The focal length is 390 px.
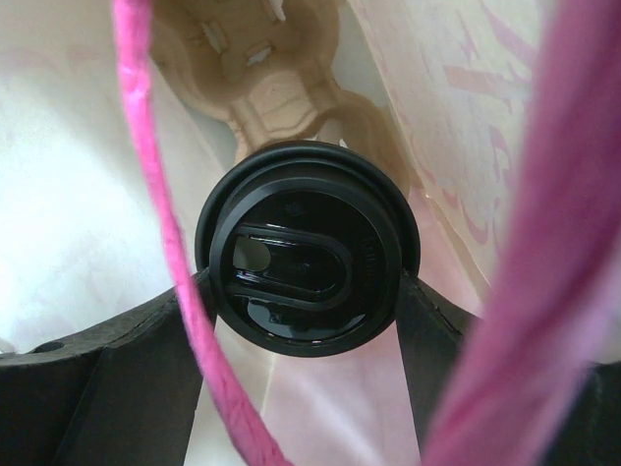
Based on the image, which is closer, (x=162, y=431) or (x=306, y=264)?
(x=162, y=431)

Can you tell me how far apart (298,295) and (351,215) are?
0.113 ft

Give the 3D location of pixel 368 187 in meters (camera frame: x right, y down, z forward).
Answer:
(0.020, -0.016, 0.133)

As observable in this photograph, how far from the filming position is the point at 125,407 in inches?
3.15

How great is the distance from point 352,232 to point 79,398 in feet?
0.298

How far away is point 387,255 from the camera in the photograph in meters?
0.133

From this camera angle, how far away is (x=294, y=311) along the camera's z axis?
0.465 feet

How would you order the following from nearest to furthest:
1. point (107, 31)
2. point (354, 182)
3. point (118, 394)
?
1. point (118, 394)
2. point (354, 182)
3. point (107, 31)

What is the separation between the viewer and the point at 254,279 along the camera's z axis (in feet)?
0.453

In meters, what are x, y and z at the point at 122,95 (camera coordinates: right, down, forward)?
(-0.126, -0.092, 0.259)

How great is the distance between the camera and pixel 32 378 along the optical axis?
2.17 inches

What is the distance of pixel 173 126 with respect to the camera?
0.266 metres

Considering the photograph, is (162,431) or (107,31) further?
(107,31)

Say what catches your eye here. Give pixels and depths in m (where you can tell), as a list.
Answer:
- coffee (307, 242): 0.133 m
- pulp carrier (257, 76)

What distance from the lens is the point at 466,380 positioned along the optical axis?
0.077 meters

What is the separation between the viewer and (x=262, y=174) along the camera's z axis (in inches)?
5.21

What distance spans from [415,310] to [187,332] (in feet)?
0.224

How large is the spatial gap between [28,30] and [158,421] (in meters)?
0.270
